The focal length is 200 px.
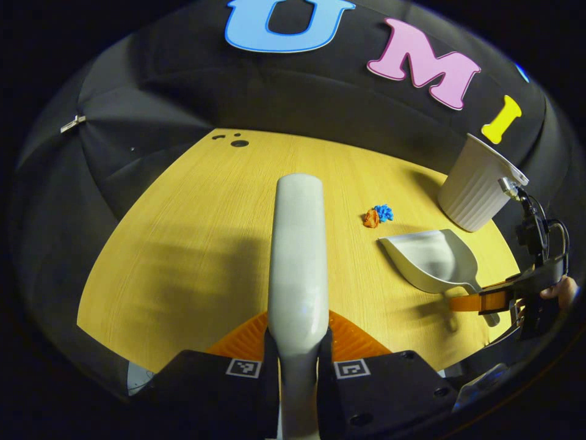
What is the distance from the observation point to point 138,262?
23.4 centimetres

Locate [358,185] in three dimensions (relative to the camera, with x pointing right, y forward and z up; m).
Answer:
(0.162, 0.456, 0.097)

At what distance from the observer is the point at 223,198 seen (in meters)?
0.362

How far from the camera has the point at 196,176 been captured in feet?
1.330

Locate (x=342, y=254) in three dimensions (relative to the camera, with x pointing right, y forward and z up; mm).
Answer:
(80, 303, -63)

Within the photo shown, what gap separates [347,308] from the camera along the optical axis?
9.32 inches

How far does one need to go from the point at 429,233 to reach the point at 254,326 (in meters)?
0.397

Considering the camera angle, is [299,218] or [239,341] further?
[299,218]

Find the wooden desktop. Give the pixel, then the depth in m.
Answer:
(198, 232), 0.297 m

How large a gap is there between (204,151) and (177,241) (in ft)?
1.163

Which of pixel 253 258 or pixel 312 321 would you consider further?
pixel 253 258

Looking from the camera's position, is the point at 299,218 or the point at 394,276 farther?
the point at 394,276

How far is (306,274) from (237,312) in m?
0.159

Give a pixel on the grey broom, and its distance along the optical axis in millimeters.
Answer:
(298, 256), 120 millimeters

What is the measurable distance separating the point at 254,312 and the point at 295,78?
25.84 inches

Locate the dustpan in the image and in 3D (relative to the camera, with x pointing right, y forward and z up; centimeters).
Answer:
[433,260], at (27.8, 30.6, -8.9)

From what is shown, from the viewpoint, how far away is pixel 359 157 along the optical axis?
584 mm

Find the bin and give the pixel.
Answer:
(476,195)

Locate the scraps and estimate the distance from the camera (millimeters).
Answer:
(378,215), 370 millimeters

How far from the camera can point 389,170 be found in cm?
55.4

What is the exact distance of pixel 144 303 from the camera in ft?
0.629

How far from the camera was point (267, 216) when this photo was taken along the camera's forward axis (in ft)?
1.127
